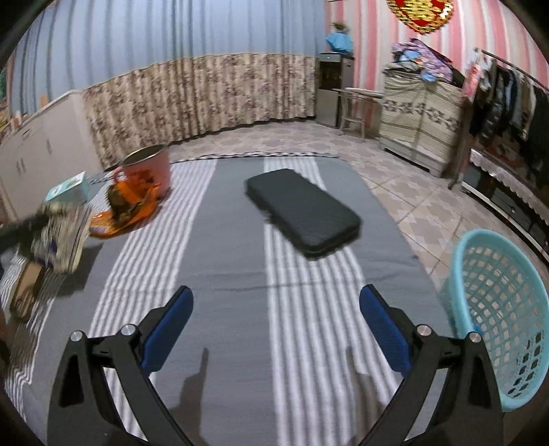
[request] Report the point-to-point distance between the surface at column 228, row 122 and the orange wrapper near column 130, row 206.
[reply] Somewhere around 237.2 cm.
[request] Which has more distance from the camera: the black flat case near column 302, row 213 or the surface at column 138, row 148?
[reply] I'd go with the surface at column 138, row 148.
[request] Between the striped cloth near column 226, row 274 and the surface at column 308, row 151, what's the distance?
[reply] Looks like 171.8 cm.
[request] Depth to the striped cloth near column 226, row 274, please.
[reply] 18.5 cm.
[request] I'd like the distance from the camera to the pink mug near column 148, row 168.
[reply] 24.4 cm or so.
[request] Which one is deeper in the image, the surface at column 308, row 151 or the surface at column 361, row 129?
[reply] I'd go with the surface at column 361, row 129.
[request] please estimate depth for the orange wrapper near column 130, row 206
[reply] 23.0 cm or so.
